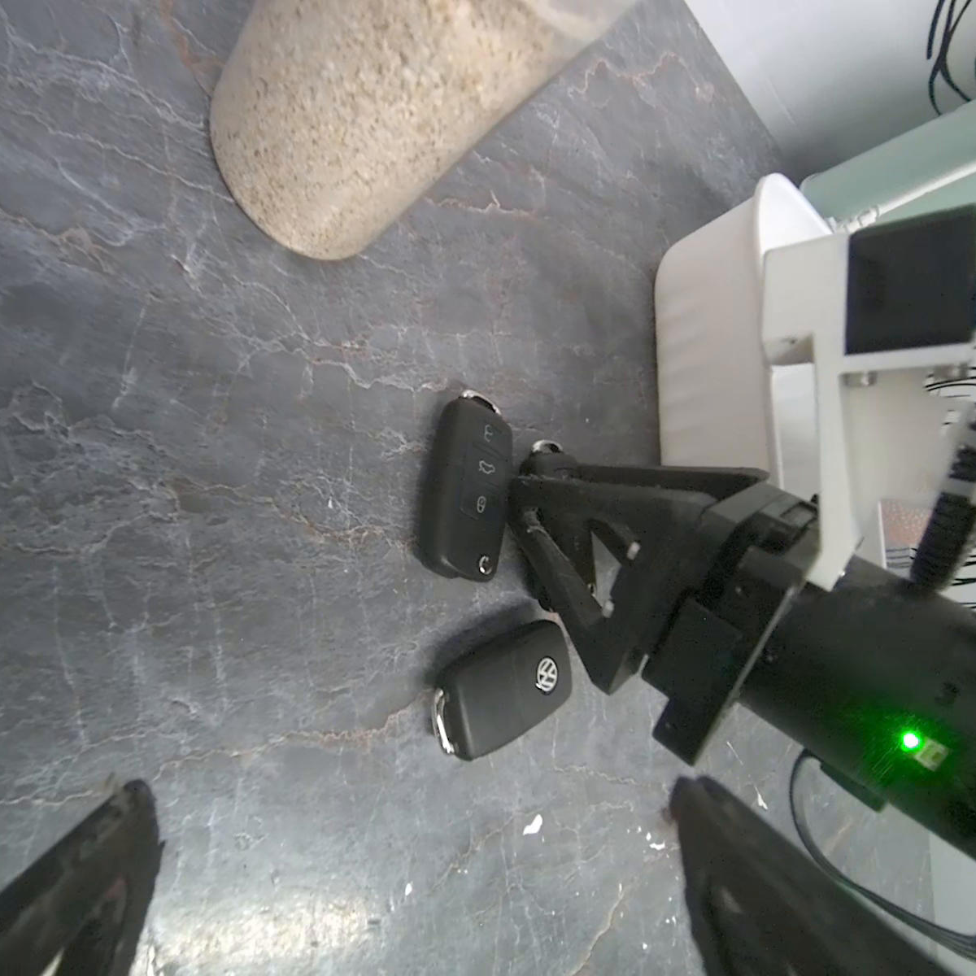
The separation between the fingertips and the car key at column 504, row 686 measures 11.1 centimetres.
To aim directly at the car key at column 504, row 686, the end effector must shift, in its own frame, down.
